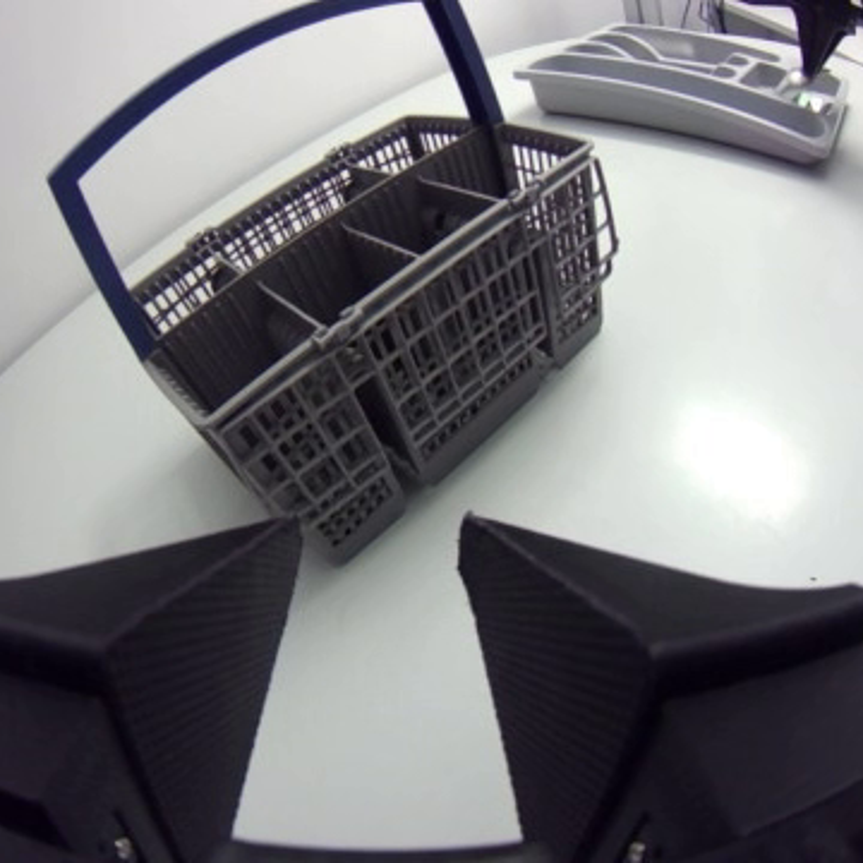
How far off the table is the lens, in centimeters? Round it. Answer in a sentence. The camera is at 23 centimeters.
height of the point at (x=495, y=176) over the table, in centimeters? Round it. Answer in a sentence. It's 9 centimeters up.
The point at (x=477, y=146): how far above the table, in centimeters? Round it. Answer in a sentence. It's 11 centimeters up.
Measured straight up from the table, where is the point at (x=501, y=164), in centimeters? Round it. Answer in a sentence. Its height is 10 centimeters.
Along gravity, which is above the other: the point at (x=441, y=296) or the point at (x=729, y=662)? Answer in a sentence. The point at (x=729, y=662) is higher.
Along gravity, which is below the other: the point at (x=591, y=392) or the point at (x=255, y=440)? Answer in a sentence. The point at (x=591, y=392) is lower.
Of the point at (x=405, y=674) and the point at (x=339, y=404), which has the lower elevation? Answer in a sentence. It's the point at (x=405, y=674).
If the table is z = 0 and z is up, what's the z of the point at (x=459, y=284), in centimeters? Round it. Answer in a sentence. It's 10 centimeters up.
